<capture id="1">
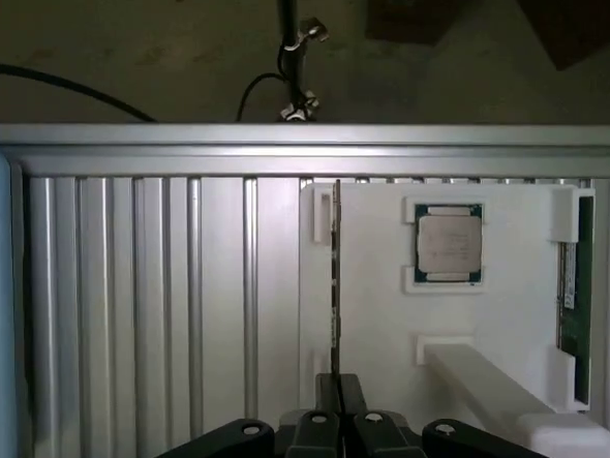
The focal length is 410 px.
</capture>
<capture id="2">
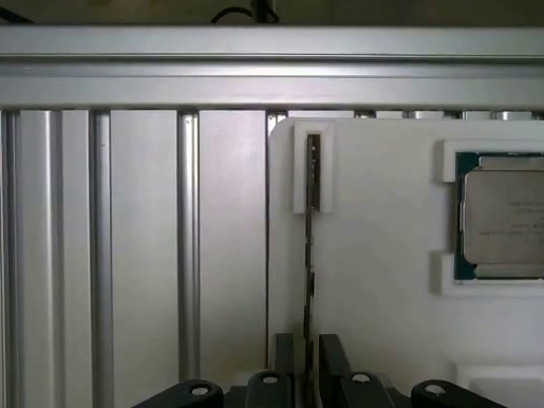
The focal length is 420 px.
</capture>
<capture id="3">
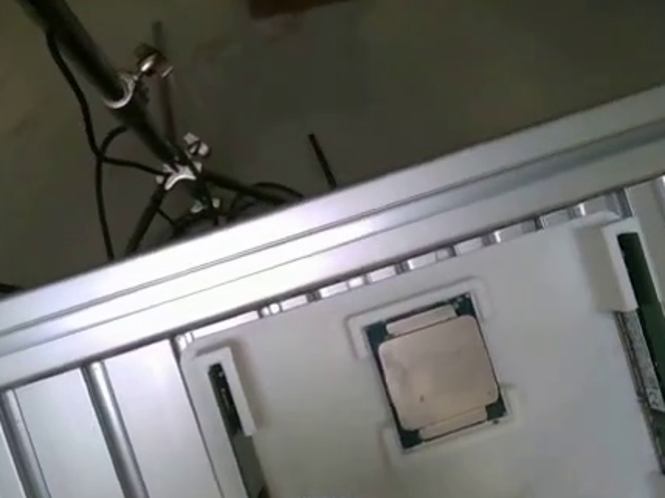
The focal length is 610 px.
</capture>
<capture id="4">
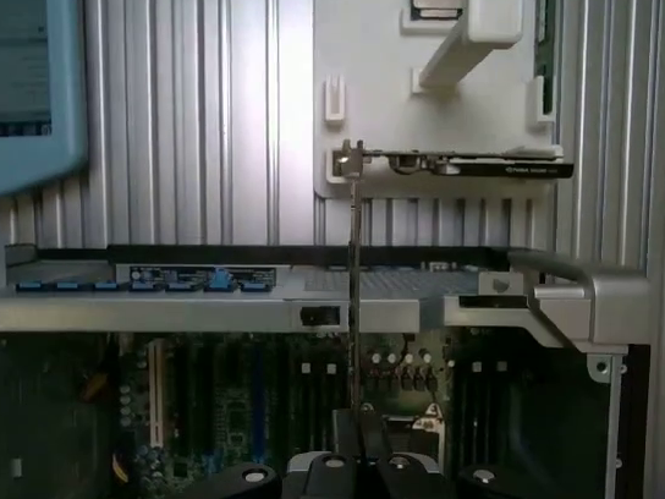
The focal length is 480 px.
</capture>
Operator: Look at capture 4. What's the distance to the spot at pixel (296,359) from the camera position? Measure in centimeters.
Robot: 39.6
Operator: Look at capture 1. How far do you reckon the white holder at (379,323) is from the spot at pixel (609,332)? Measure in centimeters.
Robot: 17.0
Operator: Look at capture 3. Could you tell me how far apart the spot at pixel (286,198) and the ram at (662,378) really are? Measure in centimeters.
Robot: 88.4
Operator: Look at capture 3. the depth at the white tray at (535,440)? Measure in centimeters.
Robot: 26.0
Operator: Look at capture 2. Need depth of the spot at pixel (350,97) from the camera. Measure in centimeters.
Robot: 18.4
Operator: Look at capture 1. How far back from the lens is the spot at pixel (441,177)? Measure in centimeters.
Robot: 29.0
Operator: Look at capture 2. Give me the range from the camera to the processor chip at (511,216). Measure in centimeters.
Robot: 16.6
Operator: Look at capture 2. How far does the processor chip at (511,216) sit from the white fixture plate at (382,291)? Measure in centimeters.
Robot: 6.1
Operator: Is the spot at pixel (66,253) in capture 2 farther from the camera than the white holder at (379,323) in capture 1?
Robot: no
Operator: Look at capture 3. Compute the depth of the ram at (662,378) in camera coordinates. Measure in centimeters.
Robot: 24.8
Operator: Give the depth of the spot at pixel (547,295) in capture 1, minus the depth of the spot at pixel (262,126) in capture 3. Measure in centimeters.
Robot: -82.6
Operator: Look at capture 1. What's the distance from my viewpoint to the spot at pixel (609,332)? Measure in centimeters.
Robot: 29.1
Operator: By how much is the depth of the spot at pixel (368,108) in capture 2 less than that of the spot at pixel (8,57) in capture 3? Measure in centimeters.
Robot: 90.1
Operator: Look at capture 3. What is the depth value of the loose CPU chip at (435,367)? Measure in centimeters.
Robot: 24.4
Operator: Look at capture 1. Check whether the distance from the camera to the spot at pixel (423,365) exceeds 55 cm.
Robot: no
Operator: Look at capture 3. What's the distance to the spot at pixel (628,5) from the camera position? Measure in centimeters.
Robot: 121.3
